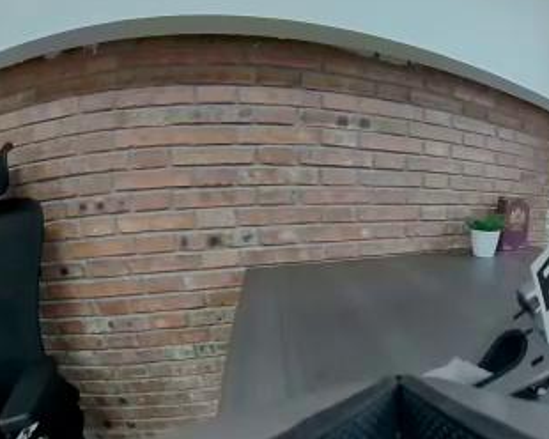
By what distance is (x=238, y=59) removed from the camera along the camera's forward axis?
0.79m

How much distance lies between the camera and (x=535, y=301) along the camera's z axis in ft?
0.45

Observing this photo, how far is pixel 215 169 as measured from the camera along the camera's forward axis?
0.82 metres

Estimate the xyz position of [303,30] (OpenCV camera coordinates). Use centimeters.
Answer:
(4.1, -51.7, 68.0)

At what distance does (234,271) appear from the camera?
84.9 centimetres

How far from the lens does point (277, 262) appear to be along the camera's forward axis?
84.7 cm

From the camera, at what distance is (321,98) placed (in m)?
0.80

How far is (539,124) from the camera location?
791 millimetres

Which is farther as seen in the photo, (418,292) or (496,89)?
(496,89)

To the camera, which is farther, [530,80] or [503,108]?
[503,108]

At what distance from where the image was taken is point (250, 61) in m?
0.79

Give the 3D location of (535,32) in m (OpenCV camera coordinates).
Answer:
(0.901, -0.795, 0.591)

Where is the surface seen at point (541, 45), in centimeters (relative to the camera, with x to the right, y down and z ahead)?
(93.5, -75.2, 59.6)

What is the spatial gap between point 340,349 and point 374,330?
0.08 metres

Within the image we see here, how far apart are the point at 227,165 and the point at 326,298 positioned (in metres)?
0.48

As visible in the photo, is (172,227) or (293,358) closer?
(293,358)

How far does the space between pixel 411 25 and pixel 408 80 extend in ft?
0.66

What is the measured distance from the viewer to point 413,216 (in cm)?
83.7

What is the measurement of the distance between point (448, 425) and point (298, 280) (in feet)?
2.11

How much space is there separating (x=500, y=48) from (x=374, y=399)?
110.9 centimetres

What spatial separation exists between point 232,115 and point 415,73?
0.62 m

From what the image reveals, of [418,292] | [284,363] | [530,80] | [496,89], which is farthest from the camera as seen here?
[496,89]

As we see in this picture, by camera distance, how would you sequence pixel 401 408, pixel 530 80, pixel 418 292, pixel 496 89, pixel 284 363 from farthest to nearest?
pixel 496 89 > pixel 530 80 > pixel 418 292 > pixel 284 363 > pixel 401 408
